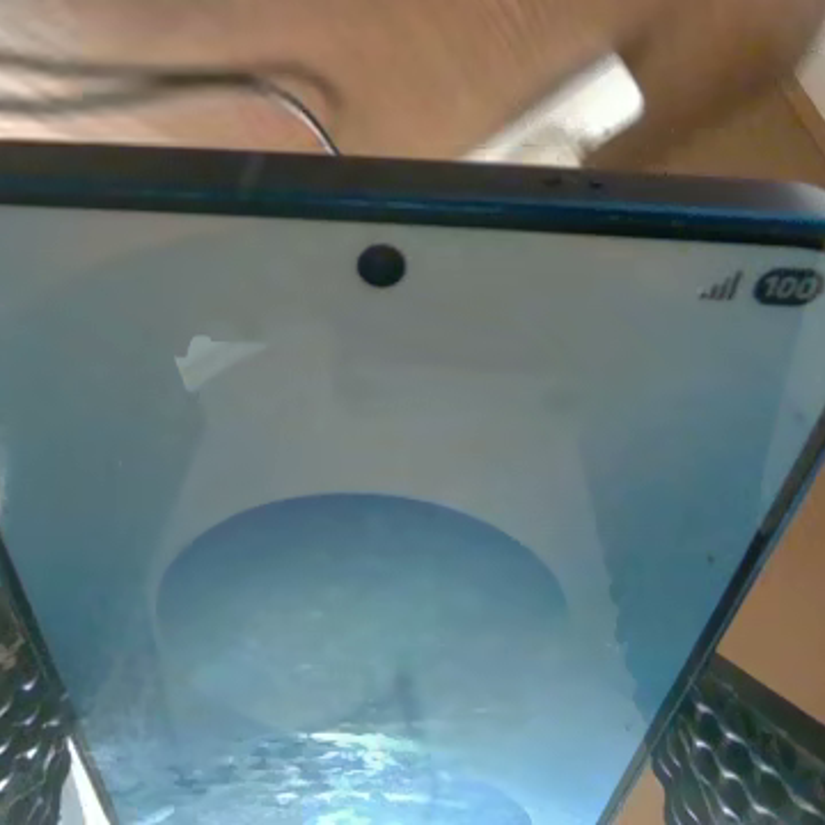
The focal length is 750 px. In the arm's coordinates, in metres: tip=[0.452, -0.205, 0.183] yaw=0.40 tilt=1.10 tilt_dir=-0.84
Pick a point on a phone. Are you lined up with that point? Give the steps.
Phone: pixel (376, 505)
Spot straight below the gripper: (369, 677)
Offset right in the image ~ 0.012 m
Offset up in the image ~ 0.034 m
Image right, in the arm's axes = (cos(yaw), sin(yaw)) = (cos(0.40), sin(0.40)) = (0.921, 0.389)
Image up, in the arm's axes = (-sin(yaw), cos(yaw)) = (-0.389, 0.921)
Move = offset right * image right + offset up * image up = 0.012 * (0.921, 0.389) + 0.034 * (-0.389, 0.921) = (-0.002, 0.036) m
Target = tip + move = (0.452, -0.205) + (-0.002, 0.036) = (0.450, -0.169) m
Length of the move = sqrt((-0.002)**2 + 0.036**2) = 0.036 m
Lined up (within 0.02 m)? 0.036 >= 0.02, so no
